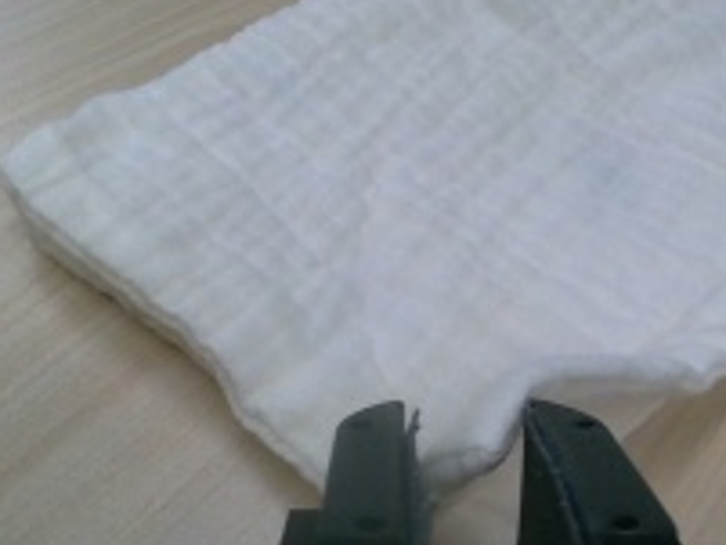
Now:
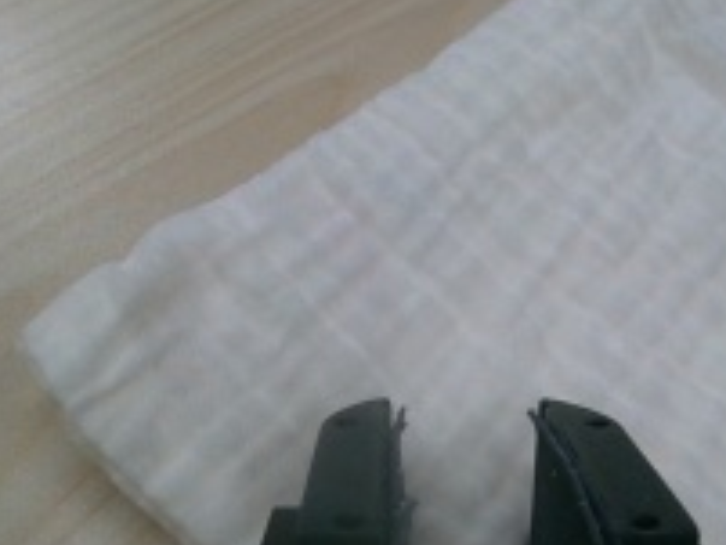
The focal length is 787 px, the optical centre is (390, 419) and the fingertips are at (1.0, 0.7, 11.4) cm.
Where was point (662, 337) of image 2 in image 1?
[456, 175]
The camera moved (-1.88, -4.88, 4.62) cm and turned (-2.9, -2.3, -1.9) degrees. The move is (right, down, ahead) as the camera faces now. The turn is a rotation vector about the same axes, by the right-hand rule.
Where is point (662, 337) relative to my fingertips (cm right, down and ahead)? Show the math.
Same point in image 1: (456, 175)
Lens distortion: small
Without the rotation = (456, 175) rotated by (2.9, 2.3, 1.9) degrees = (498, 132)
Shift in y = 132 - 337 = -205 px
Pixels from centre = 132 - 419 = -287 px
Depth = (focal length · move down - pixels from centre · move ahead) / shift = (787 · (-4.88) - (-287) · 4.62) / (-205) = (-3840.56 - (-1325.94)) / (-205) = -2514.62 / (-205) = 12.3 cm
Right of the camera = (x - centre x) · depth / focal length = (662 - 390) · 12.3 / 787 = 4.3 cm
Down from the camera = (y - centre y) · depth / focal length = (337 - 419) · 12.3 / 787 = -1.3 cm
Offset = (right, down, depth) - fingertips = (4.3, -1.3, 12.3) - (1.0, 0.7, 11.4) = (3.3, -2.0, 0.9) cm
Between the fingers? maybe
